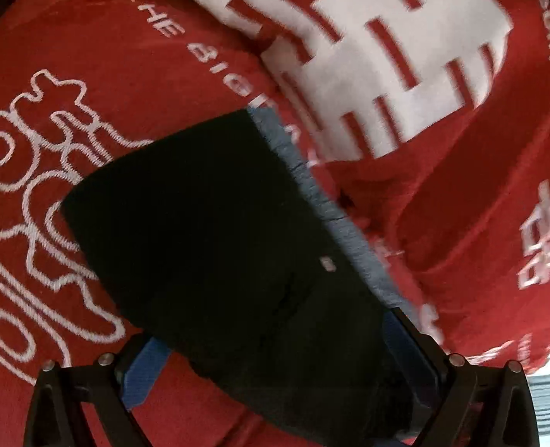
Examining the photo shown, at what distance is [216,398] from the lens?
13.0 cm

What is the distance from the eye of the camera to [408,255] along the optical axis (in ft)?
1.198

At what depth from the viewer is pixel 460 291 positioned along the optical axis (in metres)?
0.343

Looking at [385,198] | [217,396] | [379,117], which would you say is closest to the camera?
[217,396]

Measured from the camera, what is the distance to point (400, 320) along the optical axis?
0.095 meters

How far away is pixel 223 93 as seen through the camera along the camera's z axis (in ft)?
0.634

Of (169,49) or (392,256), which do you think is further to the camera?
(392,256)

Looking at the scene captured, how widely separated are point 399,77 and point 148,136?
229mm

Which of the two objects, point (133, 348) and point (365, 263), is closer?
point (133, 348)

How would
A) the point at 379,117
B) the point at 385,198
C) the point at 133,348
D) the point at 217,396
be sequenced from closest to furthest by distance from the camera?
the point at 133,348 < the point at 217,396 < the point at 379,117 < the point at 385,198

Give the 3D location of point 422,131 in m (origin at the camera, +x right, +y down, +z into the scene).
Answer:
(0.156, -0.101, 0.207)

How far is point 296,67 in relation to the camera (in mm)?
211

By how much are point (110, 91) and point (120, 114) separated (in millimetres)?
24

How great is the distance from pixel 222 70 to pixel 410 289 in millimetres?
435

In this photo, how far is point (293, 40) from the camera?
18.4 cm

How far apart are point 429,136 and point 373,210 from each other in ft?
0.442

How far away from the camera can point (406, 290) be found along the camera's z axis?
35.7 centimetres

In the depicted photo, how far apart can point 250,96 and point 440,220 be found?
0.294m

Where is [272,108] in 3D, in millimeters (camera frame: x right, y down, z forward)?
(-3, -111, 211)

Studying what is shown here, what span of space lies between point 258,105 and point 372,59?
0.124 meters

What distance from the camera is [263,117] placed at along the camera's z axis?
199 millimetres

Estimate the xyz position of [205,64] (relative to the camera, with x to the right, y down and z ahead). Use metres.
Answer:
(-0.067, -0.154, 0.186)

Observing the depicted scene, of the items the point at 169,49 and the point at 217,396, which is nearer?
the point at 217,396
